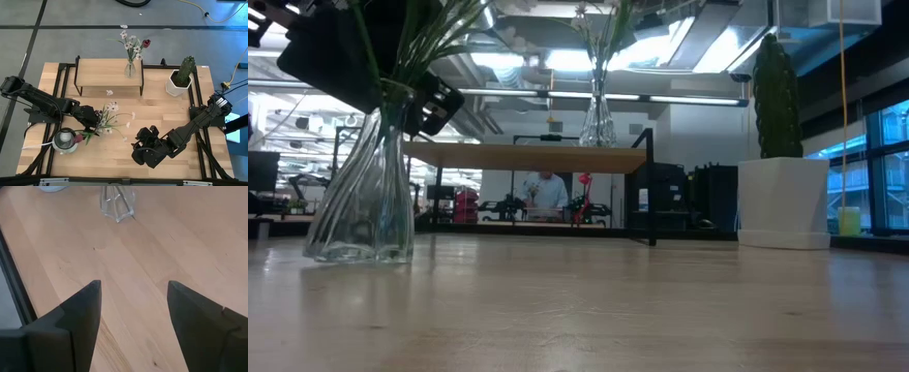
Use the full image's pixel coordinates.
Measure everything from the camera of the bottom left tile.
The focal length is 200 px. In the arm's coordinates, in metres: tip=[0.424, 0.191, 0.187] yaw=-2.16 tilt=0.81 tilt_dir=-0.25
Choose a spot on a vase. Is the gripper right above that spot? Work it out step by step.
Vase: pixel (117, 193)
Where the gripper would land: (167, 321)
Offset right in the picture ~ -0.069 m
Offset up in the picture ~ 0.228 m
Picture right, in the arm's axes = (cos(yaw), sin(yaw)) = (cos(-2.16), sin(-2.16)) = (-0.556, -0.831)
Picture up, in the arm's axes = (-sin(yaw), cos(yaw)) = (0.831, -0.556)
Move = offset right * picture right + offset up * picture up = -0.069 * (-0.556, -0.831) + 0.228 * (0.831, -0.556) = (0.228, -0.069) m
Target = tip + move = (0.424, 0.191) + (0.228, -0.069) = (0.652, 0.122) m
Distance to move = sqrt(0.228**2 + (-0.069)**2) = 0.238 m
Lined up (within 0.02 m)? 0.238 >= 0.02, so no
